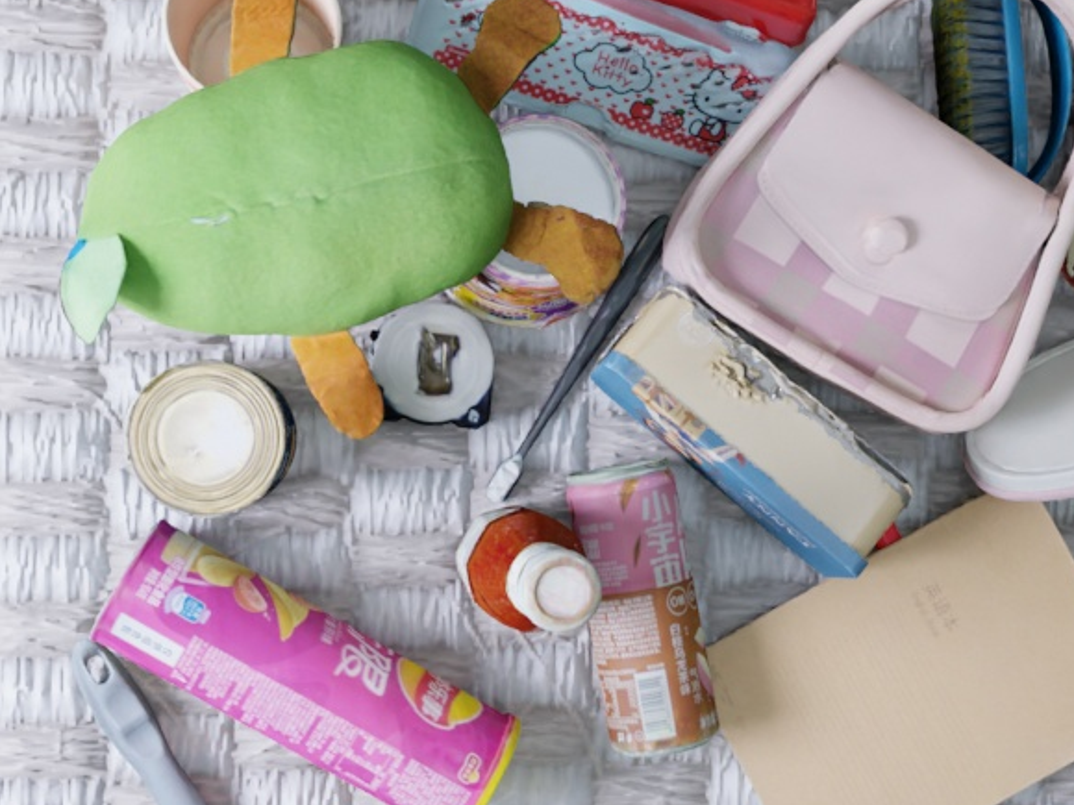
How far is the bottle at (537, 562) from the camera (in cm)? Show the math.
Endpoints: (459, 570), (596, 570)
Real size ≈ 6.5 cm
Apparent size = 596 - 459 = 137 px
Focal length ≈ 1700 px
Distance = focal length × real size / apparent size = 1700 × 6.5 / 137 = 80.7 cm
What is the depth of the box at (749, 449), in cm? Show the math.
Endpoints: (625, 325), (885, 541)
Real size ≈ 17.5 cm
Apparent size = √((885 - 625)² + (541 - 325)²) = 338 px
Distance = focal length × real size / apparent size = 1700 × 17.5 / 338 = 88.0 cm
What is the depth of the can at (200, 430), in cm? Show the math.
Endpoints: (126, 438), (296, 438)
Real size ≈ 8.3 cm
Apparent size = 296 - 126 = 170 px
Distance = focal length × real size / apparent size = 1700 × 8.3 / 170 = 83.0 cm
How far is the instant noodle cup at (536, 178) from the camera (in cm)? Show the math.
Endpoints: (576, 122), (514, 326)
Real size ≈ 10.9 cm
Apparent size = √((576 - 514)² + (326 - 122)²) = 213 px
Distance = focal length × real size / apparent size = 1700 × 10.9 / 213 = 87.0 cm
